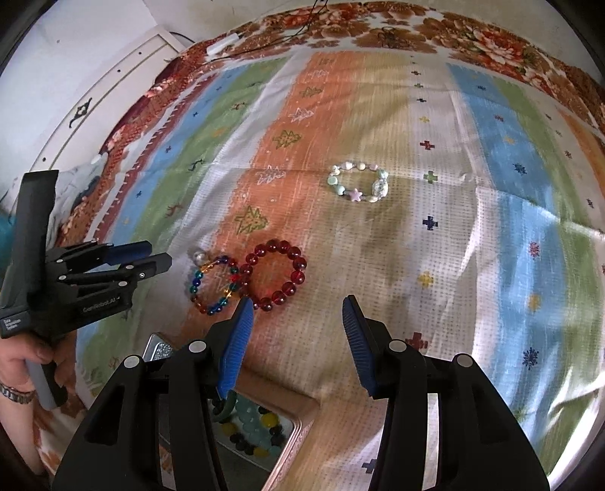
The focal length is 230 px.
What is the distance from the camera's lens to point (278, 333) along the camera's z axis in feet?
0.655

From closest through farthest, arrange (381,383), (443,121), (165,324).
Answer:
(381,383), (165,324), (443,121)

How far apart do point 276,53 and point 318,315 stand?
2.192ft

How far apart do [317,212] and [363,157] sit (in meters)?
0.090

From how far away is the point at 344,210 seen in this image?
235mm

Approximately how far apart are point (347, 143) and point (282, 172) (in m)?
0.090

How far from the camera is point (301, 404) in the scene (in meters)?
0.146

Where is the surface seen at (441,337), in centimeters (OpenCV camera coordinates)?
(11.6, 7.5, 15.7)

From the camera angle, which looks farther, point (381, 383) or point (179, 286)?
point (179, 286)

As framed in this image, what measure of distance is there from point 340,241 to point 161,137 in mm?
494

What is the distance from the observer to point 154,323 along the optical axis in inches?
9.01

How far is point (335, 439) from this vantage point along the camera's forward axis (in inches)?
5.54

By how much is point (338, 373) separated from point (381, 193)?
17.7 centimetres

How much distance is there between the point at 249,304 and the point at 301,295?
10.1 cm

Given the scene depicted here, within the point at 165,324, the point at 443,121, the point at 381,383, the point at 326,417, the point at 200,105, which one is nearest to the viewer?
the point at 381,383

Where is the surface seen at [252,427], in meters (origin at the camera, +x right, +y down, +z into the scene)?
(-0.044, 0.163, 0.160)

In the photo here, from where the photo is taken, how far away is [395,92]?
0.296 m

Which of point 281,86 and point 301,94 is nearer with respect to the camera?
point 301,94

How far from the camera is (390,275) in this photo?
0.644ft

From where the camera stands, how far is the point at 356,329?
0.311ft

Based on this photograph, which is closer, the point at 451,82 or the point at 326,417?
the point at 326,417

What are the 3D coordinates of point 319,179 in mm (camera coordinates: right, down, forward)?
(20, -77, 258)

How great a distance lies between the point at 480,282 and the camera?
0.166 meters
